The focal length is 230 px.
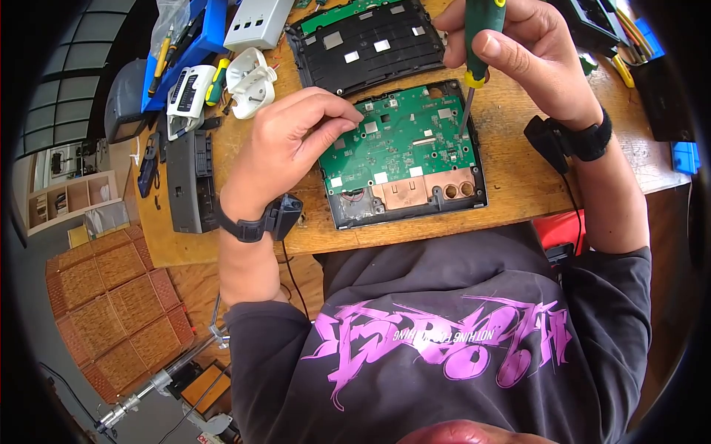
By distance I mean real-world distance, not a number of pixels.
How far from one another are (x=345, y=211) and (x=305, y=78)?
0.642 ft

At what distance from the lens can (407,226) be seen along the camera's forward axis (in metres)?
0.284

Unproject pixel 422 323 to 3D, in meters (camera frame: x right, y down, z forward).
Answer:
(0.073, 0.112, 0.234)

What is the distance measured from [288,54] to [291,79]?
0.049m

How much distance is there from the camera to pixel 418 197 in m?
0.257

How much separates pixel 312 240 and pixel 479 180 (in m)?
0.240

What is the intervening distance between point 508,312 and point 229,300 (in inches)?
15.84

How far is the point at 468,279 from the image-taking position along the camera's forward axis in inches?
9.65

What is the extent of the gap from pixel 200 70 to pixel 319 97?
319 millimetres

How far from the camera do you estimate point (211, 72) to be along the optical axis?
0.906ft

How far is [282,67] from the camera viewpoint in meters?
0.278

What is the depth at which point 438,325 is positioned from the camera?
0.231m

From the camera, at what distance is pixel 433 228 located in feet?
0.899

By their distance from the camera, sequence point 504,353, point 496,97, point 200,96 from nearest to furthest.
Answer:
point 504,353, point 496,97, point 200,96

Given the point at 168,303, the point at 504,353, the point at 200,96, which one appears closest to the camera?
the point at 504,353

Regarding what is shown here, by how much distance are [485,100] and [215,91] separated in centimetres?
43.1

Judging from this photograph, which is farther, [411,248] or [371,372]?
[411,248]

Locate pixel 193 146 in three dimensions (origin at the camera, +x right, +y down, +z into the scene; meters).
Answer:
(-0.289, -0.139, 0.307)

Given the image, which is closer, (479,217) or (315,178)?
(479,217)

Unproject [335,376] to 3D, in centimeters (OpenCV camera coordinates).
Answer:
(-2.5, 17.9, 22.5)

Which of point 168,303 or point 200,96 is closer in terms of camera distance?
point 200,96

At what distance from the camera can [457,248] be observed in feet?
0.857

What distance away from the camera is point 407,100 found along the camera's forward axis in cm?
22.3
